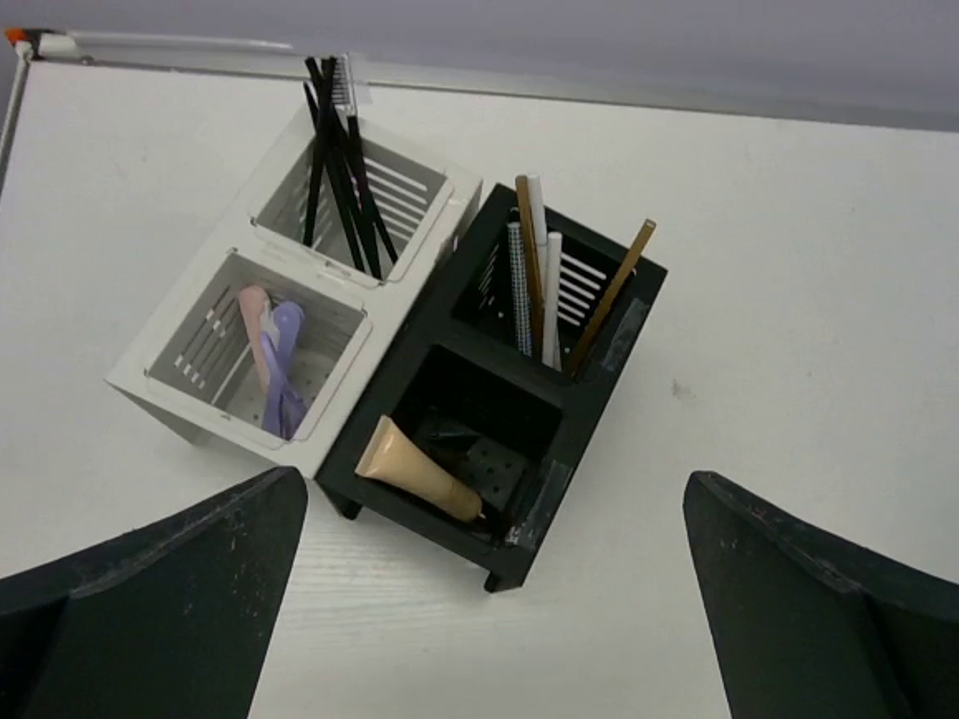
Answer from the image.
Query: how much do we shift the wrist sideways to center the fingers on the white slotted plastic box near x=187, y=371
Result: 16.6 centimeters to the left
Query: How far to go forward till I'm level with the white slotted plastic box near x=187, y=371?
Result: approx. 14.3 centimeters
